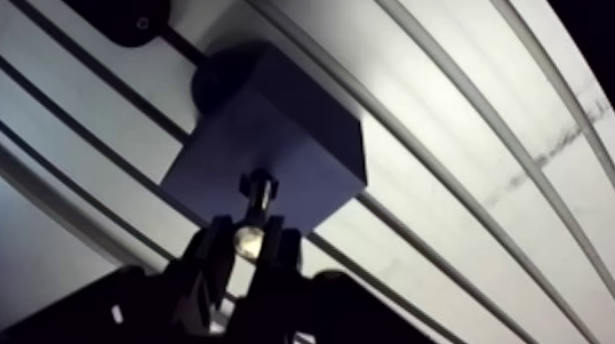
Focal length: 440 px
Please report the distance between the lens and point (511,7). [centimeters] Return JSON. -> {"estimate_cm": 22.6}
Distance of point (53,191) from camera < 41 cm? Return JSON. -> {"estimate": true}
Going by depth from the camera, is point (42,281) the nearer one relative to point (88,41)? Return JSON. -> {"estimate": false}
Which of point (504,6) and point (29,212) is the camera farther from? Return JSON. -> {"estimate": "point (29,212)"}
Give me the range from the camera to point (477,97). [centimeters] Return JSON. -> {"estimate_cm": 25.8}
